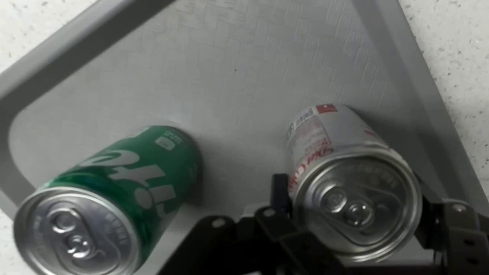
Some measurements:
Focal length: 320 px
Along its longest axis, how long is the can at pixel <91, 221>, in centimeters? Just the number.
11.1
